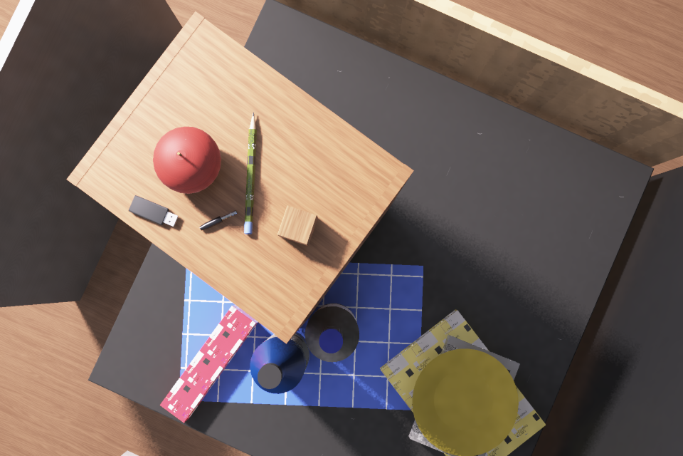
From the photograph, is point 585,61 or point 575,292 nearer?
point 585,61

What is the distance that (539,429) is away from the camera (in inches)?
47.67

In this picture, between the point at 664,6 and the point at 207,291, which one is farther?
the point at 664,6

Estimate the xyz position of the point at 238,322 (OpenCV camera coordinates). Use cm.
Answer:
(-16.3, 15.0, 121.0)

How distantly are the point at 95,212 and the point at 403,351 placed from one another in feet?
3.01

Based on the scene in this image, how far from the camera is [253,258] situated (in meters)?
0.80

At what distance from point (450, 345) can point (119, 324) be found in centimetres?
53.8

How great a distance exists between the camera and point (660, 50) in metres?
2.02

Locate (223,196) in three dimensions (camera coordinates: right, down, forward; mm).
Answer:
(-124, -33, 801)

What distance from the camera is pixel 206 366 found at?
47.44 inches

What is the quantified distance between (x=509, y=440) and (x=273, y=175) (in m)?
0.66

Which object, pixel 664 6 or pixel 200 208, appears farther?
pixel 664 6

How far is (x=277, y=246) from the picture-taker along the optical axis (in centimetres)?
79.7

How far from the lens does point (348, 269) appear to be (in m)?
1.25

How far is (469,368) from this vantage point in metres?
1.19

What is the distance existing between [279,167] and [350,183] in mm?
77

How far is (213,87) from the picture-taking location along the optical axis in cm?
80.9
